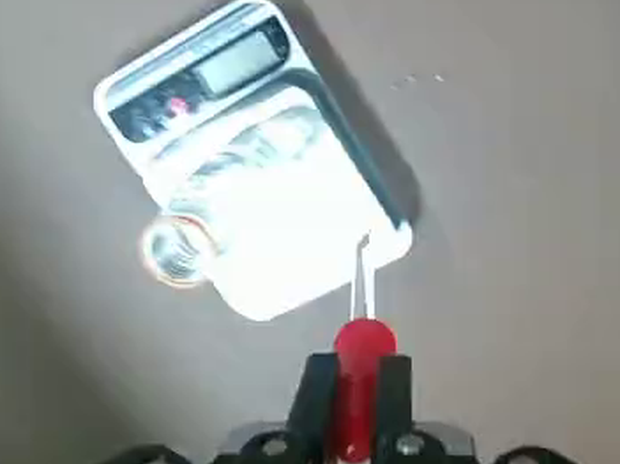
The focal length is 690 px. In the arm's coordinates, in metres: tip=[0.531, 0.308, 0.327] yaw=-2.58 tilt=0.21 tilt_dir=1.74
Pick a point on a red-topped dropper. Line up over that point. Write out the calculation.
Red-topped dropper: pixel (362, 348)
Where the gripper would land: (426, 84)
Error right in the picture ~ 0.000 m
Error up in the picture ~ 0.007 m, after correcting for the viewing angle (in raw pixels, the point is below the landing spot)
Picture right, in the arm's axes = (cos(yaw), sin(yaw)) = (cos(-2.58), sin(-2.58)) = (-0.846, -0.533)
Picture up, in the arm's axes = (-sin(yaw), cos(yaw)) = (0.533, -0.846)
Move = error right * picture right + error up * picture up = 0.000 * (-0.846, -0.533) + 0.007 * (0.533, -0.846) = (0.004, -0.006) m
Goal = tip + move = (0.531, 0.308) + (0.004, -0.006) = (0.535, 0.302) m
Distance to move = sqrt(0.004**2 + (-0.006)**2) = 0.007 m
Lined up to begin with (within 0.02 m)? 0.007 < 0.02, so yes
